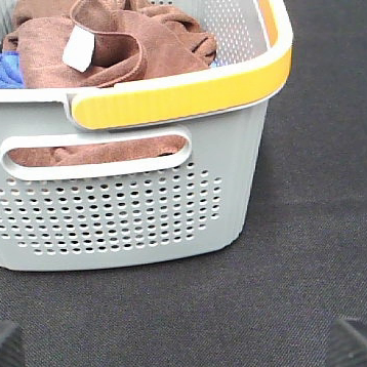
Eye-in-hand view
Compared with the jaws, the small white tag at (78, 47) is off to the left.
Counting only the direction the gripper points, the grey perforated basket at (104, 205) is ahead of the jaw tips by 242mm.
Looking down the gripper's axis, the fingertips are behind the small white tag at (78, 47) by 375mm.
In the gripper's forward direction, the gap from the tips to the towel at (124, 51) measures 372mm.
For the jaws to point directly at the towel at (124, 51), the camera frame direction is up.
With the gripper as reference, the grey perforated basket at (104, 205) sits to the left.
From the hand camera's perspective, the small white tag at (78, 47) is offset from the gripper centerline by 58mm up.
